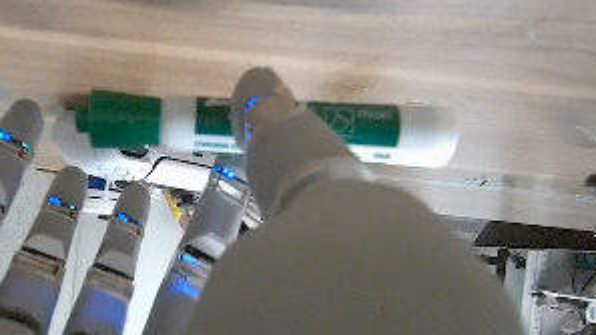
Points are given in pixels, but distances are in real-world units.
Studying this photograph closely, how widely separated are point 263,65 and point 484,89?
0.350 feet

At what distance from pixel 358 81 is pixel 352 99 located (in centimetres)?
2.7

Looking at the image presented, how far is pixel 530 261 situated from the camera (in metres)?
2.611

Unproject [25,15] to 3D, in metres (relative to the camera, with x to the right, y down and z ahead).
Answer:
(-0.118, -0.064, 0.181)

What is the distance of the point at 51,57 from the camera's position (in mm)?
222

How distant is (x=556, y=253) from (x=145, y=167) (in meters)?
2.730

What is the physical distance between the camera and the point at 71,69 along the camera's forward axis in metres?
0.238

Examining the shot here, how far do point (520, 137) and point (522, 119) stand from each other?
0.134 ft

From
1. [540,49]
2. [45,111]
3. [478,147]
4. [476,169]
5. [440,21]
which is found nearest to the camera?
[440,21]

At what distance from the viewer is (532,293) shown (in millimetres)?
2555

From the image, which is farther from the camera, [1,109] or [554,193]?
[554,193]

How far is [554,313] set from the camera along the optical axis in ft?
8.287

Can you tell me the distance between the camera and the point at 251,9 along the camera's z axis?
181mm

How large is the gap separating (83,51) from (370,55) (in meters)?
0.136

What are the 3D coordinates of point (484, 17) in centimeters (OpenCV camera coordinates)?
(6.0, -4.6, 19.1)

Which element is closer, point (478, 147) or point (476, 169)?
point (478, 147)

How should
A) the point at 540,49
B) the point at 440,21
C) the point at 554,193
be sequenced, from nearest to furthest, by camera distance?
1. the point at 440,21
2. the point at 540,49
3. the point at 554,193

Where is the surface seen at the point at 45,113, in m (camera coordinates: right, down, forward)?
(-0.200, -0.044, 0.327)

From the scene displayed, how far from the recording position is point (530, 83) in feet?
0.818

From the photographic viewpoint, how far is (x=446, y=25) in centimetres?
19.6

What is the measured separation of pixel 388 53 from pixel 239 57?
2.51 inches

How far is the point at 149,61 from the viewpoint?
226 mm
